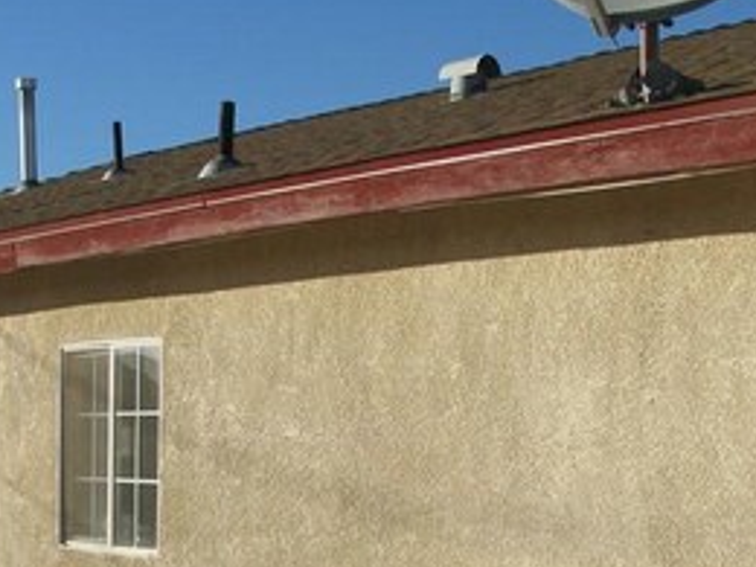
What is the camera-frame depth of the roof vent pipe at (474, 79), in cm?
940.6
